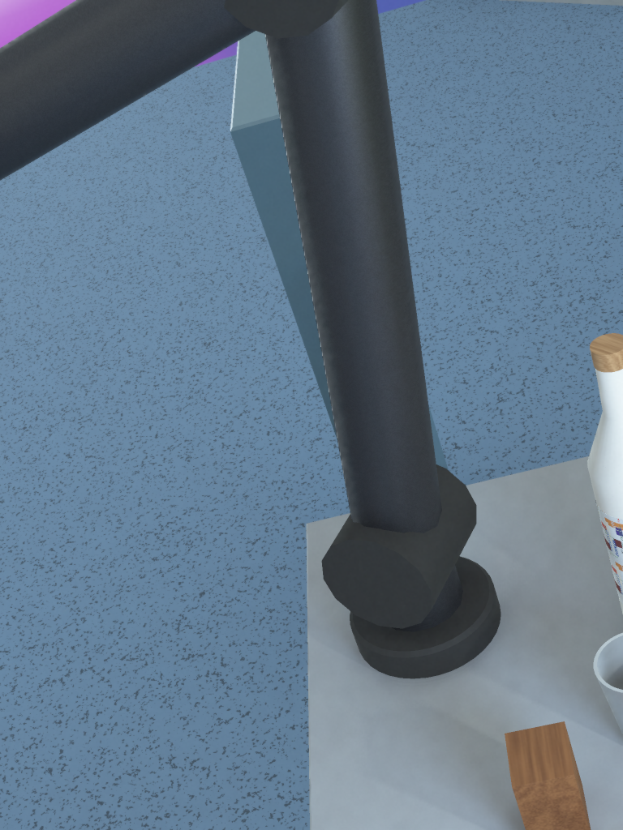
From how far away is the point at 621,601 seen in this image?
4.394 feet

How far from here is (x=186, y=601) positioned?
306.2 cm

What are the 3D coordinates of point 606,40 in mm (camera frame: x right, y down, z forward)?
(912, -1157, 4721)

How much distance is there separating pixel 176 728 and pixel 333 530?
4.171 feet

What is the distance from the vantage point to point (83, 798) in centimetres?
269.4

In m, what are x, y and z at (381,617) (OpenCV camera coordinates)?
(0.063, 0.182, 1.375)

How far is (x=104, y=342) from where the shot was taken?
406.1 cm

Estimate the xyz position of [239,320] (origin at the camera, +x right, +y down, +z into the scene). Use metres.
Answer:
(-0.185, -0.244, 3.945)

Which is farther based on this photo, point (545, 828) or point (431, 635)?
point (431, 635)

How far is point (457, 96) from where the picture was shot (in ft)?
15.426

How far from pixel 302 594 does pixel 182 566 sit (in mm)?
314

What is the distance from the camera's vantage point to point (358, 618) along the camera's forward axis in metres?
1.434

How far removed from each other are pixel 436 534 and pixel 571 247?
2.527 m

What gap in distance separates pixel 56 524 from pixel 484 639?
2157mm

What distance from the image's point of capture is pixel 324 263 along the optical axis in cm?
116.9

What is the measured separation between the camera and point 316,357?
2295 millimetres

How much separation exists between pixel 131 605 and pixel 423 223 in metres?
1.493

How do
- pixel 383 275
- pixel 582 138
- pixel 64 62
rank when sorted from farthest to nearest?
pixel 582 138 > pixel 383 275 > pixel 64 62

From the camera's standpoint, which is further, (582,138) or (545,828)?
(582,138)

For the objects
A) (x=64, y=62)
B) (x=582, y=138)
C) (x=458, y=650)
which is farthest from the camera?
(x=582, y=138)

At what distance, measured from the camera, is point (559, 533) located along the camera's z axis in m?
1.504

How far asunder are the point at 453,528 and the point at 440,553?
0.107 ft

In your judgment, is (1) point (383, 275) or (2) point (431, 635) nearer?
(1) point (383, 275)
